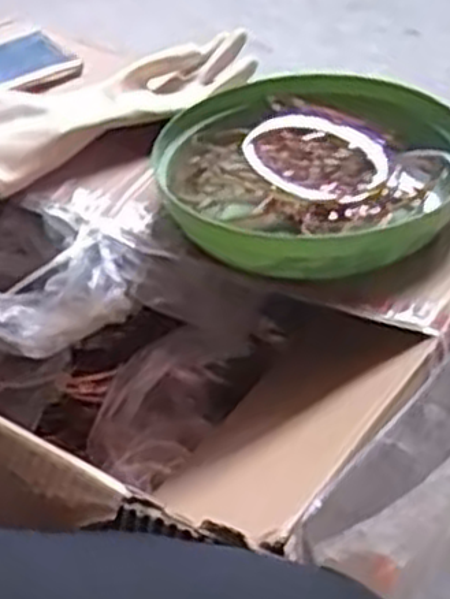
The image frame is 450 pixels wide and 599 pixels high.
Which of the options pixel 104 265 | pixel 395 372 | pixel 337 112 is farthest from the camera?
pixel 337 112

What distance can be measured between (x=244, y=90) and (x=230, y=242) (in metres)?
0.206

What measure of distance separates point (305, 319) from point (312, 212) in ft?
0.640

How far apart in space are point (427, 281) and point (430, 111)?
16.0 cm

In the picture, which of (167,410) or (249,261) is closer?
(249,261)

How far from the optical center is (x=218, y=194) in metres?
0.775

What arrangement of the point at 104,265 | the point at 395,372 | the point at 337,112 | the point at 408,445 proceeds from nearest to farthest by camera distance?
1. the point at 408,445
2. the point at 395,372
3. the point at 104,265
4. the point at 337,112

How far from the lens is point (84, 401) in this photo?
86.9 cm

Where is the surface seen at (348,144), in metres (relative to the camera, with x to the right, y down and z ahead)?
(0.089, -0.113, 0.761)

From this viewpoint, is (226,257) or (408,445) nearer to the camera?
(408,445)

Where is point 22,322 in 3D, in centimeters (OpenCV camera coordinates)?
(-15.0, 1.6, 73.4)

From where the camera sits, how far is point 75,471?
1.738 feet

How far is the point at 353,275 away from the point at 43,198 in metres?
0.248

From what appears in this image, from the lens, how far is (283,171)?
752 millimetres

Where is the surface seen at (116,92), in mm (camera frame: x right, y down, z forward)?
(-92, -174, 856)

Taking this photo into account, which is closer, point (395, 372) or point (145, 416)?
point (395, 372)

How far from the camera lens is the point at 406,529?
20.43 inches

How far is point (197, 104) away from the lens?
858 mm

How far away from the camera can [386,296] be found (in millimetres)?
680

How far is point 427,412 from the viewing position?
1.477 feet

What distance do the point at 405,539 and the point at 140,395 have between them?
0.361 meters

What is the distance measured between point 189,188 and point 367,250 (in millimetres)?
179

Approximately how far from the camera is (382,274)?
705 millimetres
